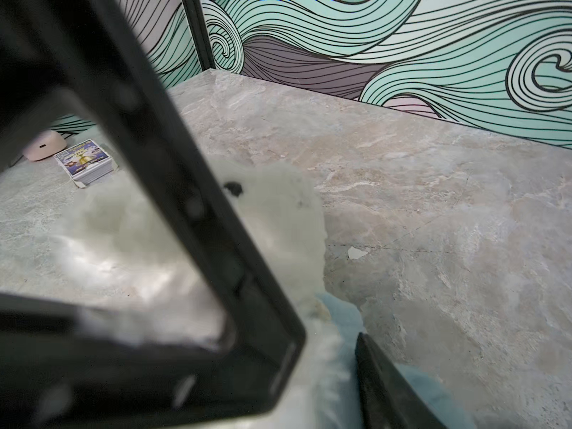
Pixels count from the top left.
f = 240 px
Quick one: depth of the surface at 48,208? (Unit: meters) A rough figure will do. 0.34 m.
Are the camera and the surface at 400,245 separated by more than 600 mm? No.
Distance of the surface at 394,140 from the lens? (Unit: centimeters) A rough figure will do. 39 cm.
